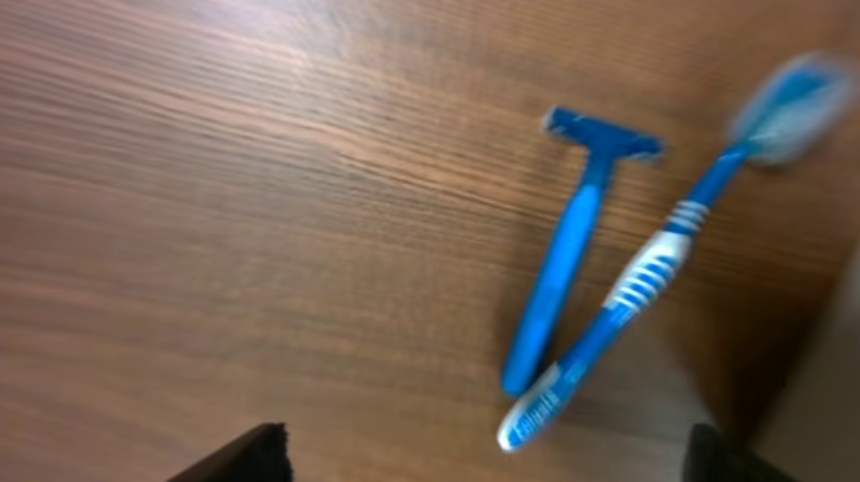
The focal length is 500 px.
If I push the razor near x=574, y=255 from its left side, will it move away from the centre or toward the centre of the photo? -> Away from the centre
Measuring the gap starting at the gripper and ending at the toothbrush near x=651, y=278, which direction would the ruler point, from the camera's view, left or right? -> Right
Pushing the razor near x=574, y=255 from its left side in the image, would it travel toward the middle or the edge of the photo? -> The edge
